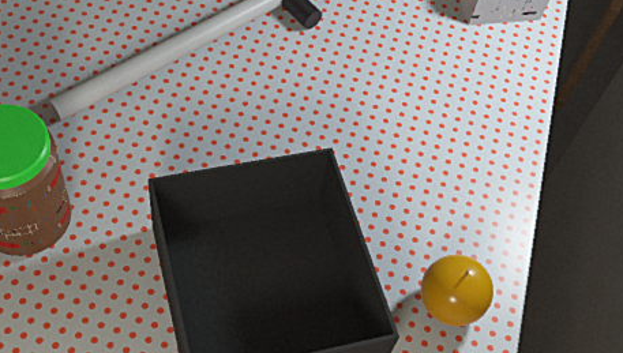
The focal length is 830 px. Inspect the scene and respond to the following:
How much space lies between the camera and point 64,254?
2.556 ft

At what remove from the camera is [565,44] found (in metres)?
2.270

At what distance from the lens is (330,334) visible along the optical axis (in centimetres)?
76.2

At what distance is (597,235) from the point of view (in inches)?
42.32

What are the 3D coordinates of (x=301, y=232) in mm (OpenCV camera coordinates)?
(-10, 56, 818)

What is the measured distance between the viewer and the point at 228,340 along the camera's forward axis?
2.452 feet

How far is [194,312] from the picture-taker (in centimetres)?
75.8

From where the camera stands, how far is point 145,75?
0.895 m

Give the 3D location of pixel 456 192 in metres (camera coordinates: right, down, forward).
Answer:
(0.151, 0.017, 0.870)

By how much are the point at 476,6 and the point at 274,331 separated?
467 millimetres

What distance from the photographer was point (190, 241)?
798 mm
